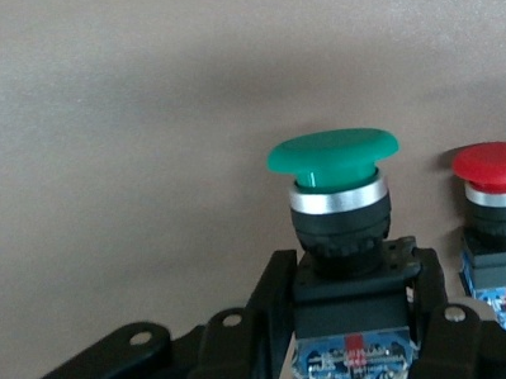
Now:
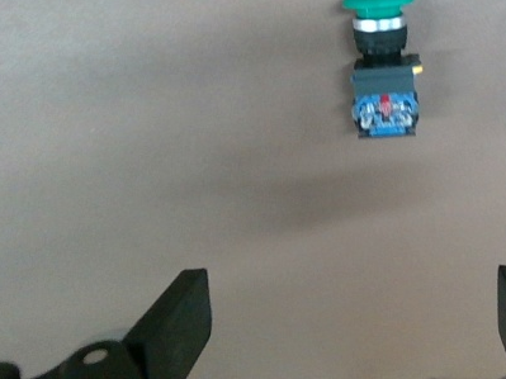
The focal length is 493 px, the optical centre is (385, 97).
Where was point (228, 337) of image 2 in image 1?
out of view
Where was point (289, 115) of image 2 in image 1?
hidden
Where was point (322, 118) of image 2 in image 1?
out of view
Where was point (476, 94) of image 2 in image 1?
hidden
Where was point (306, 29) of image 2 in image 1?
[140, 272]
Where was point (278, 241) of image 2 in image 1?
out of view
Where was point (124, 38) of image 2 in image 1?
out of view
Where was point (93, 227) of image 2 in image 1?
out of view
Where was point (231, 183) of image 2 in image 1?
out of view
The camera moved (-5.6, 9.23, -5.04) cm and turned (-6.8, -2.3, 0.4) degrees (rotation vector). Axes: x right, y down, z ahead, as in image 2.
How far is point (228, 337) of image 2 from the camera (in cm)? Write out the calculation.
In image 1: out of view, so can't triangulate
Depth ≈ 33.5 cm
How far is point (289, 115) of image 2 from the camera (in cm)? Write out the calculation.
In image 1: hidden, so can't triangulate
Depth ≈ 29.7 cm
